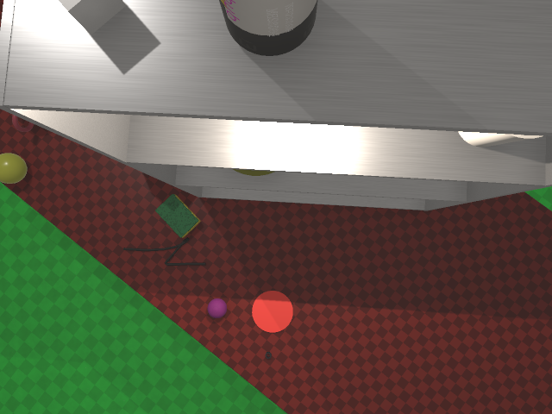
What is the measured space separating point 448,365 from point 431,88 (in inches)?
31.33

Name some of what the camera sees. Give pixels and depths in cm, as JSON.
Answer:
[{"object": "coaster", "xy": [272, 311], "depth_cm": 90.7}, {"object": "ball", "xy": [216, 308], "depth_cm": 87.3}, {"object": "sponge", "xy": [178, 216], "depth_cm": 90.9}]

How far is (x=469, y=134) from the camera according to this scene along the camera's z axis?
0.46 metres

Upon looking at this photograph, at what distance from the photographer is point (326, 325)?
90.4 cm

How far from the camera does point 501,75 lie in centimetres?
27.5

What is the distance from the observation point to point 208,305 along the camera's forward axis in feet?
2.91

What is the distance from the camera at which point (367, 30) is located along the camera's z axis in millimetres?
280

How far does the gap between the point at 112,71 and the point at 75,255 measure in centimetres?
179.9

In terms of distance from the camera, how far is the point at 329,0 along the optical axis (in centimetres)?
28.3

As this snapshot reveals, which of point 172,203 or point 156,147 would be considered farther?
point 172,203

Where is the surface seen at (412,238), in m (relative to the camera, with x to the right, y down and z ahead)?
(0.307, 0.071, 0.913)

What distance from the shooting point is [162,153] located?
49.9cm

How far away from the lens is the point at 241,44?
0.894ft

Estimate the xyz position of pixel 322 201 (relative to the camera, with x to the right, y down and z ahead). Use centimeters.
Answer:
(10.4, -1.3, 91.8)

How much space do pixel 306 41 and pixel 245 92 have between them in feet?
0.18

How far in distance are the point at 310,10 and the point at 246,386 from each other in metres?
1.80

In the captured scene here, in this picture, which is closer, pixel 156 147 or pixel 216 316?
pixel 156 147

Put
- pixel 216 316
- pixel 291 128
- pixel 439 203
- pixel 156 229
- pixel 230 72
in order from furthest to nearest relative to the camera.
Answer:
pixel 156 229 > pixel 216 316 > pixel 439 203 > pixel 291 128 > pixel 230 72
